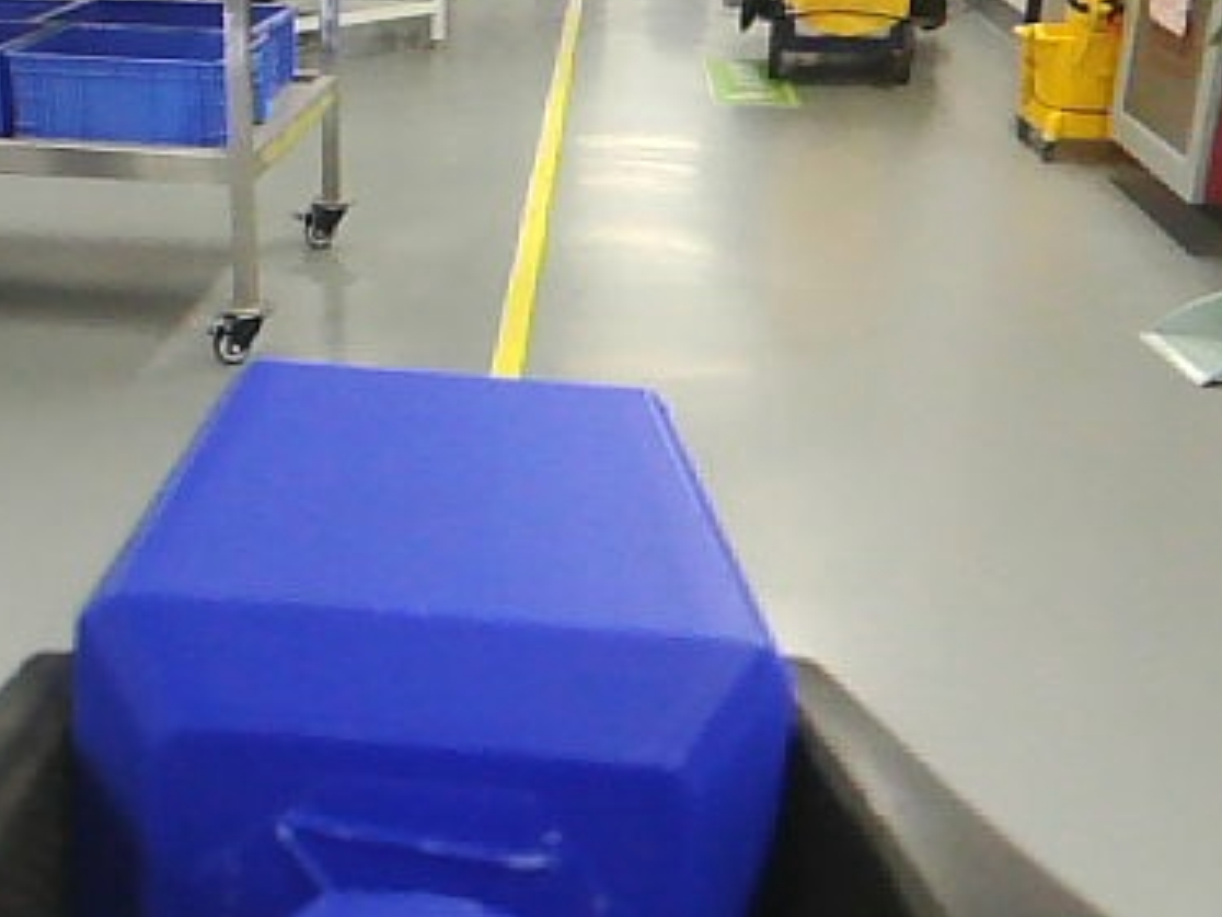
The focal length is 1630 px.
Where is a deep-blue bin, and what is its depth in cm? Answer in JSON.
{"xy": [425, 642], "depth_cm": 12.7}
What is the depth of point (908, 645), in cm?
209.9
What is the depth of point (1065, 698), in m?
1.989
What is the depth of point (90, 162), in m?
2.895
